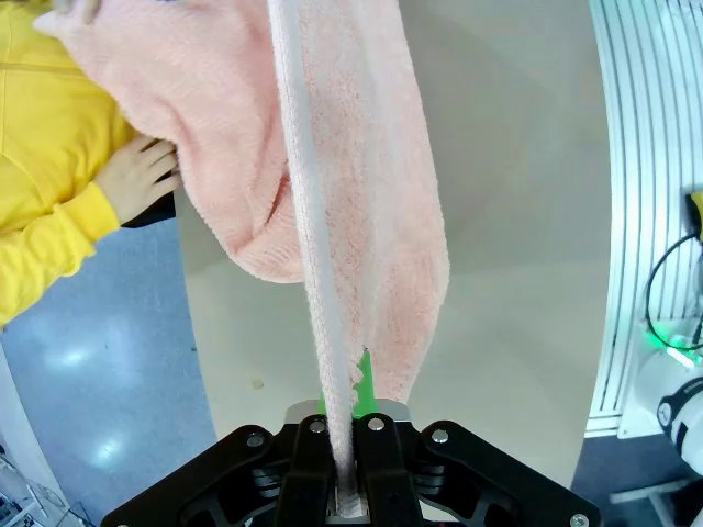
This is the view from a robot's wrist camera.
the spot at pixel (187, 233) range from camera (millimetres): 557
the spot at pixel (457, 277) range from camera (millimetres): 482
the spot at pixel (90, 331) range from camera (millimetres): 1828
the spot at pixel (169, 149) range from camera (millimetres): 484
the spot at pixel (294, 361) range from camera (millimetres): 560
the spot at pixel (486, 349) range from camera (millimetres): 494
